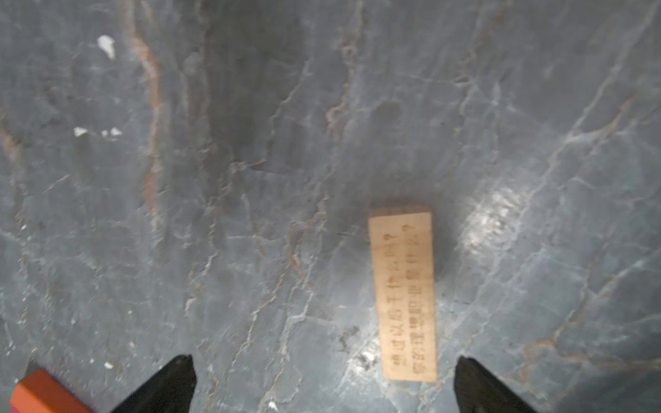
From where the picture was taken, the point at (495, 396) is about 2.9 inches away.
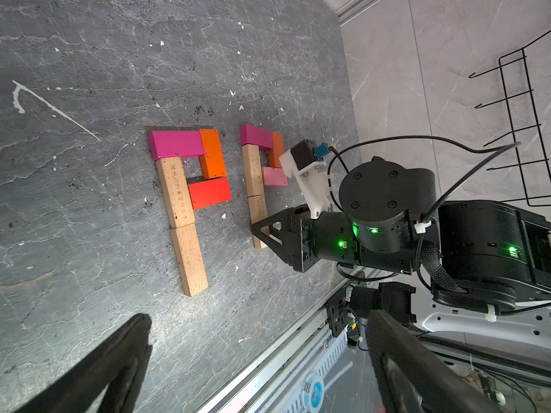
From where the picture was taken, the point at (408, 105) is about 27.6 inches away.
